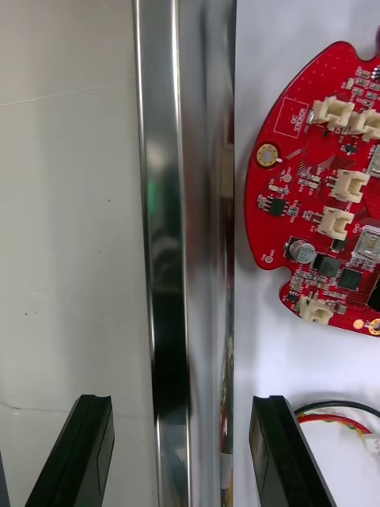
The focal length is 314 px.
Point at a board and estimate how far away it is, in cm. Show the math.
Pixel: (326, 206)
Edge pixels: (311, 60), (311, 321)
Size in the image = 321 - 60 = 261 px
True size ≈ 7.4 cm
Depth = focal length · true size / size in the image = 314 · 7.4 / 261 = 8.9 cm
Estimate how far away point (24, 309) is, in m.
0.129
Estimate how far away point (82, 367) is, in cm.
13.2
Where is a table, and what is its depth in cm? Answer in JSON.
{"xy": [71, 198], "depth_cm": 11.6}
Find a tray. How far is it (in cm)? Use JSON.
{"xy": [169, 198], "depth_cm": 7.9}
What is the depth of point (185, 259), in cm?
8.3
